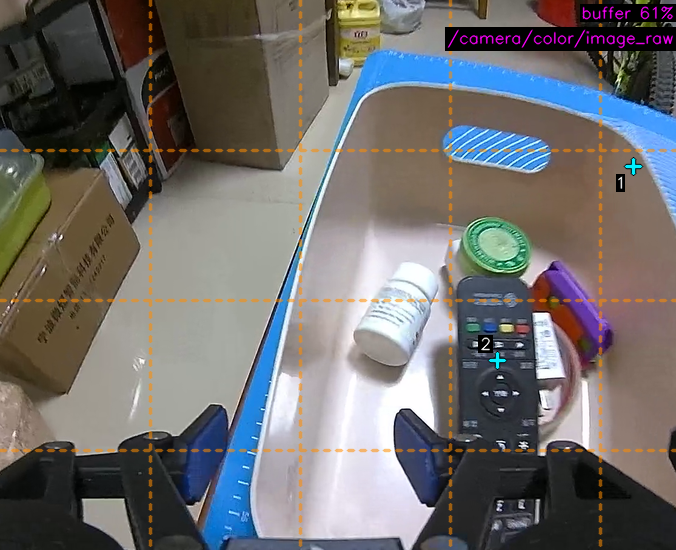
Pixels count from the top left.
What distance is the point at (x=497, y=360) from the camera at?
9.3 in
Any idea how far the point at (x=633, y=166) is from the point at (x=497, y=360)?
6.4 in
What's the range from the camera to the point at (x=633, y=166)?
9.8 in
